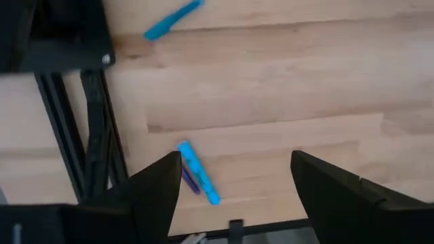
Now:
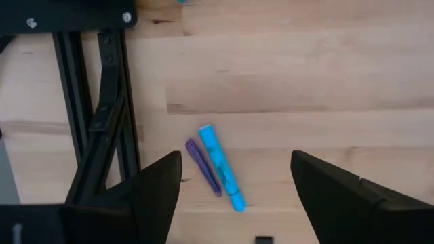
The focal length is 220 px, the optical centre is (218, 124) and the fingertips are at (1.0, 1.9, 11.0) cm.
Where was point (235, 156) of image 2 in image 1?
[208, 162]
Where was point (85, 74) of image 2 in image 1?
[68, 103]
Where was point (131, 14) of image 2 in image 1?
[110, 56]
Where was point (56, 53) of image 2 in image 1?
[40, 90]
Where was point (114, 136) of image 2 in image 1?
[107, 164]
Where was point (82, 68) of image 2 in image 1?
[66, 100]
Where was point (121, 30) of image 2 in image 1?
[101, 69]
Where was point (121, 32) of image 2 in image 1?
[101, 71]
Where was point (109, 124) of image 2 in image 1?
[102, 154]
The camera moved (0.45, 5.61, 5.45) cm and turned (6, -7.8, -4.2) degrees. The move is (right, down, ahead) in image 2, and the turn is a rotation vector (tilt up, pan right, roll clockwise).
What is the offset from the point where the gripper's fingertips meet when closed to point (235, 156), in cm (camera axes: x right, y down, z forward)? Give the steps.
Same point in image 1: (208, 162)
Lens distortion: small
Without the rotation = (208, 162) rotated by (-6, 7.8, 4.2) degrees = (234, 187)
Disparity in y = 187 - 156 = 31 px
Pixels from centre = 187 - 124 = 63 px
Depth = (focal length * move down - pixels from centre * move ahead) / disparity = (220 * 5.61 - 63 * 5.45) / 31 = (1234.2 - 343.35) / 31 = 890.85 / 31 = 28.7 cm
Right of the camera = (x - centre x) * depth / focal length = (235 - 218) * 28.7 / 220 = 2.2 cm
Down from the camera = (y - centre y) * depth / focal length = (156 - 124) * 28.7 / 220 = 4.2 cm
From the fingertips = (right, down, depth) - fingertips = (2.2, 4.2, 28.7) - (1.0, 1.9, 11.0) = (1.2, 2.3, 17.7) cm
Between the fingers? no
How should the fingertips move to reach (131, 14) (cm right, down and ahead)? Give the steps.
Same point in image 1: (110, 56)
Lens distortion: small
Without the rotation = (110, 56) rotated by (-6, 7.8, 4.2) degrees = (151, 77)
Disparity in y = 77 - 14 = 63 px
Pixels from centre = 77 - 124 = -47 px
Depth = (focal length * move down - pixels from centre * move ahead) / disparity = (220 * 5.61 - (-47) * 5.45) / 63 = (1234.2 - (-256.15)) / 63 = 1490.35 / 63 = 23.7 cm
Right of the camera = (x - centre x) * depth / focal length = (131 - 218) * 23.7 / 220 = -9.4 cm
Down from the camera = (y - centre y) * depth / focal length = (14 - 124) * 23.7 / 220 = -11.8 cm
From the fingertips = (right, down, depth) - fingertips = (-9.4, -11.8, 23.7) - (1.0, 1.9, 11.0) = (-10.4, -13.7, 12.7) cm
Between the fingers? no
